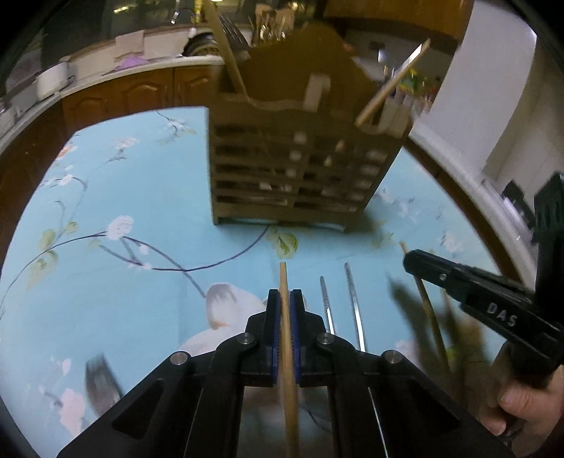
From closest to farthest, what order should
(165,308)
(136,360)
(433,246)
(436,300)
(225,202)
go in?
(136,360) → (165,308) → (225,202) → (436,300) → (433,246)

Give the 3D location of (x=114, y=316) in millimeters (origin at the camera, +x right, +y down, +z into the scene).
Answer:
(-130, 57, 121)

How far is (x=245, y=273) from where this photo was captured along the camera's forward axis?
0.562 feet

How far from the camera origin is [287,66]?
13.2 cm

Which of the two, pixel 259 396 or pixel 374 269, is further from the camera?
pixel 374 269

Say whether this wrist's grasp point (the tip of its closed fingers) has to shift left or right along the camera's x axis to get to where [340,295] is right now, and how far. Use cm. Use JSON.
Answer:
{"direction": "right", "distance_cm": 4.7}

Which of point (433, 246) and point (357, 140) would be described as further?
point (433, 246)

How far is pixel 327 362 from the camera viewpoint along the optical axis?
0.069 meters

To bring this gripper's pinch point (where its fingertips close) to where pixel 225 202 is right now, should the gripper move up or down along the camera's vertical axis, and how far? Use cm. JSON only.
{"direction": "up", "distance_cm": 6.6}

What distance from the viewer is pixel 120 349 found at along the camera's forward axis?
109 millimetres

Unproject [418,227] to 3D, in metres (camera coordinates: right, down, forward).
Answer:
(0.184, -0.019, 0.261)

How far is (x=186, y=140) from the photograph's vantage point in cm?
27.7

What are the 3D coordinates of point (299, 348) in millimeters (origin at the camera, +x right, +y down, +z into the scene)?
(5, 40, 75)

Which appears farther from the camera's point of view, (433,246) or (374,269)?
(433,246)

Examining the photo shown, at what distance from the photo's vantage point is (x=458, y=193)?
393 millimetres

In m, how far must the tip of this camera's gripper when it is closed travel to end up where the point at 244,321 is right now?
0.040

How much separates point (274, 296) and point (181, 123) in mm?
354

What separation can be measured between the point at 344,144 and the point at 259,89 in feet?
0.279

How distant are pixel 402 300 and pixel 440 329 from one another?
0.060m

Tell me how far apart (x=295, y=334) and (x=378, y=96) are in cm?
18.6

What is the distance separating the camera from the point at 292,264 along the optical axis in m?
0.186

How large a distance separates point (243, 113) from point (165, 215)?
0.427ft

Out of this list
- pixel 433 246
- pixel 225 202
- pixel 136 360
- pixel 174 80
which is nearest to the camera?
pixel 136 360

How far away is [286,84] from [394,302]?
0.214 m

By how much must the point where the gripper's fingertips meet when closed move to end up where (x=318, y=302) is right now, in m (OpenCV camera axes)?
(0.027, 0.014, 0.038)

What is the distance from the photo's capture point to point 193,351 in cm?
12.5

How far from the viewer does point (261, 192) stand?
0.164 metres
